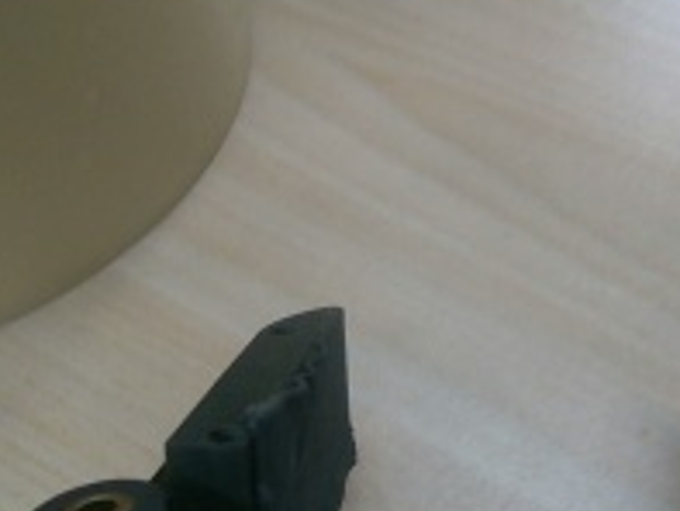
Q: From this vantage point, how far off is the point at <357, 402>? Round it. Write numbers in words.
A: Thirteen centimetres
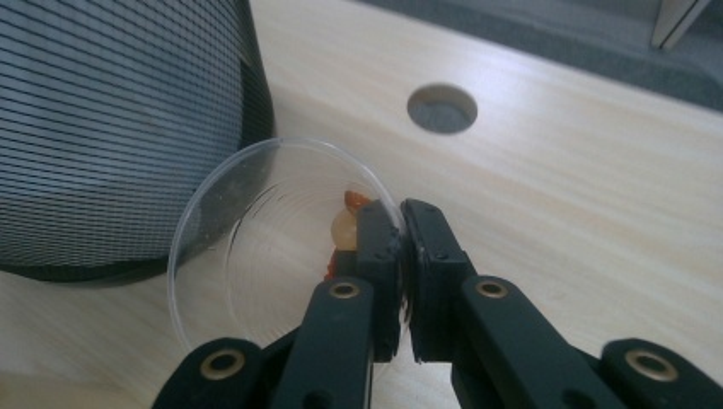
Q: From this vantage point, how far off is the point at <491, 169>? Round it. Write numbers in words.
A: Twenty-five centimetres
